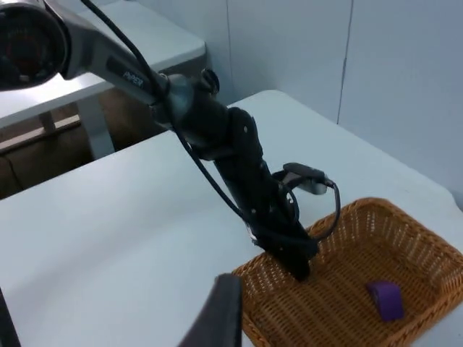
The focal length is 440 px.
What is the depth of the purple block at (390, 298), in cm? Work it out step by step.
True size ≈ 3.4 cm
Edge pixels: (375, 302), (400, 297)
Size in the image = sqrt((400 - 375)^2 + (302 - 297)^2) = 25 px
Distance = focal length * true size / size in the image = 440 * 3.4 / 25 = 59.8 cm
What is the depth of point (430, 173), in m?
0.81
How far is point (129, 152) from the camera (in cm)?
92.0
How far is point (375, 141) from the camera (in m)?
0.88
